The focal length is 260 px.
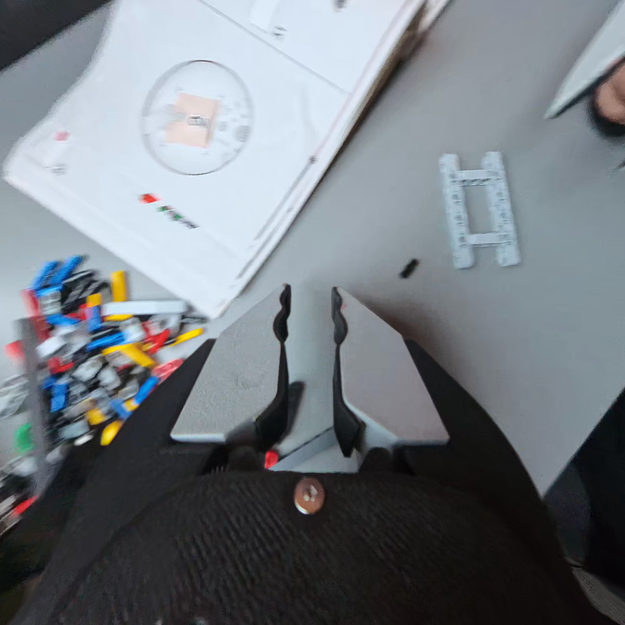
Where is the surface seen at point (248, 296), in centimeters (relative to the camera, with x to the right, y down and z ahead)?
(-4.5, -1.1, 18.5)

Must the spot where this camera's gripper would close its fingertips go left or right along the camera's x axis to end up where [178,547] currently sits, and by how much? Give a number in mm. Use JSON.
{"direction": "left", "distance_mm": 22}

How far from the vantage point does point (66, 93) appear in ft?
0.667

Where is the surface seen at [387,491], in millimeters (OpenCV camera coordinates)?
(14, 34, 50)

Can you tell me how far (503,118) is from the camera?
0.671 ft

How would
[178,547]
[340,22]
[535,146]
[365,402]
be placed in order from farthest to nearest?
[535,146] > [340,22] > [365,402] > [178,547]

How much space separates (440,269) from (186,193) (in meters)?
0.193

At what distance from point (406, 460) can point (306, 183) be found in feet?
0.597

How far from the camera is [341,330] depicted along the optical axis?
10.2 cm

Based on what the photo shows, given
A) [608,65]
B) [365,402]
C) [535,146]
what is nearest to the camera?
[365,402]

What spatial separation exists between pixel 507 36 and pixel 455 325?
0.801 feet

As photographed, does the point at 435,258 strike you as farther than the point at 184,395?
Yes

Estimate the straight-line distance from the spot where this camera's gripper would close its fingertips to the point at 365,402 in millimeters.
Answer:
91

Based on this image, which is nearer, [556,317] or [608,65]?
[608,65]

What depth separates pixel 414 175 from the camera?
19.8cm

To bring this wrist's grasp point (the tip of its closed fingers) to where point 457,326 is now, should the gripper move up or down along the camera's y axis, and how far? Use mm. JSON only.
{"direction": "down", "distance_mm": 25}

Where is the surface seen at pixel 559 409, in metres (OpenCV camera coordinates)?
(0.165, 0.065, 0.175)

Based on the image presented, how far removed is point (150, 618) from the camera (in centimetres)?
3.7

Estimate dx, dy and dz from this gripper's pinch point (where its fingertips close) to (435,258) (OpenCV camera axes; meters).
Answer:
(0.089, -0.024, 0.037)

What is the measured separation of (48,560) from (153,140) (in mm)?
282

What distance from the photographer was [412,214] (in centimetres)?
19.4

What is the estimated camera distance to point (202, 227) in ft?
0.619

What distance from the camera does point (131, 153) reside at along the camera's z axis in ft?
0.639

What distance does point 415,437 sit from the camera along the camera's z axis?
0.208ft

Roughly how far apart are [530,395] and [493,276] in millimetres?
84

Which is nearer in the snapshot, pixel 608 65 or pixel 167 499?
pixel 167 499

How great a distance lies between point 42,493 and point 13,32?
1.049 feet
